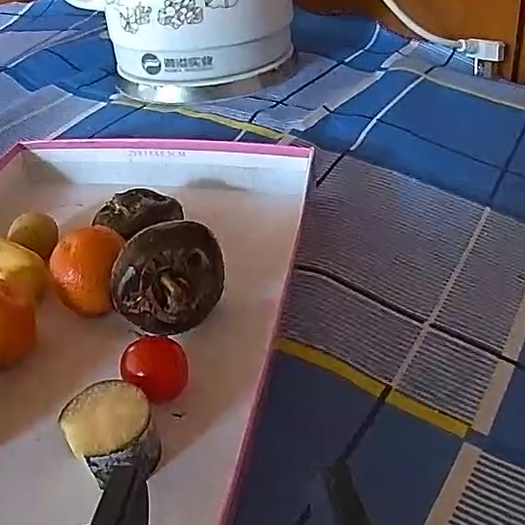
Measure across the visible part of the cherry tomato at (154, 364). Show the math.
Real size ≈ 2.6 cm
Opposite edges: (130, 344), (184, 389)
Size in the image = sqrt((184 - 130)^2 + (389 - 344)^2) = 70 px
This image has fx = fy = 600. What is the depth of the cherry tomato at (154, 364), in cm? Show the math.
Depth = focal length * real size / size in the image = 600 * 2.6 / 70 = 22.3 cm
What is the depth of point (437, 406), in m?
0.226
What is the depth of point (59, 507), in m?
0.202
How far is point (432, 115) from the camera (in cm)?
39.2
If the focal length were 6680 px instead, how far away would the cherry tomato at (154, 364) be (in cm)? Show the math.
Depth = focal length * real size / size in the image = 6680 * 2.6 / 70 = 248.1 cm
